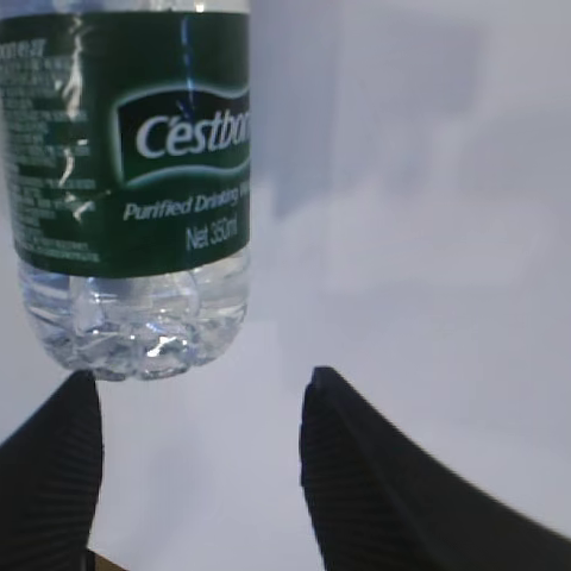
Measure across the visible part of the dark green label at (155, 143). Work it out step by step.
Physical span ≈ 5.5 cm
Edge pixels: (4, 147), (249, 141)
Span in pixels = √((249 − 4)² + (147 − 141)²) = 245 px
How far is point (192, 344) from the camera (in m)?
0.140
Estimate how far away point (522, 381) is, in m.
0.220
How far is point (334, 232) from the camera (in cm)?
19.2
